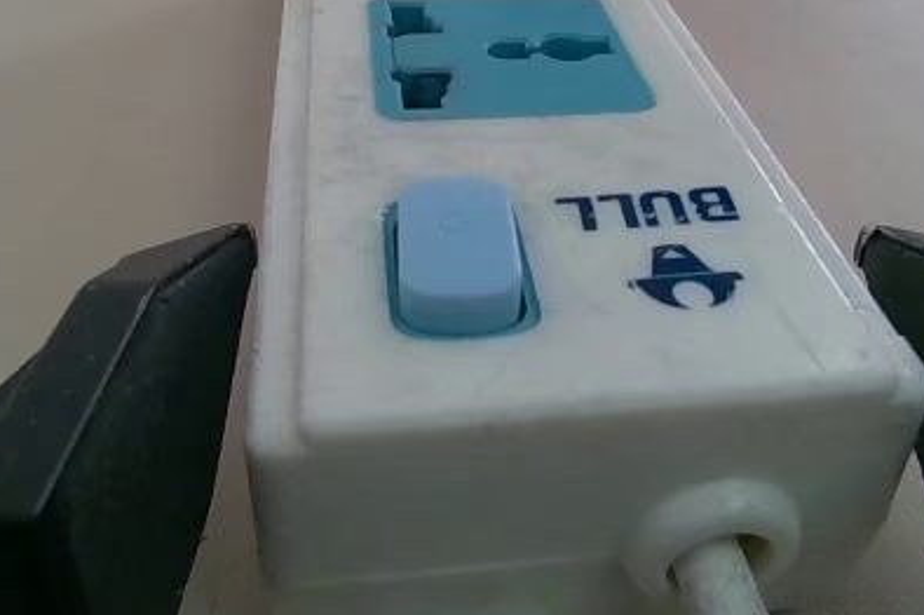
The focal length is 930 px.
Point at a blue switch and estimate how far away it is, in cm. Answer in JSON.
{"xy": [460, 278], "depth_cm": 7.8}
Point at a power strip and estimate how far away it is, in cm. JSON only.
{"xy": [571, 346], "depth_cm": 7.6}
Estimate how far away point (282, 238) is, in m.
0.087
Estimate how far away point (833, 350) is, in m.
0.077
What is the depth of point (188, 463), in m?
0.083
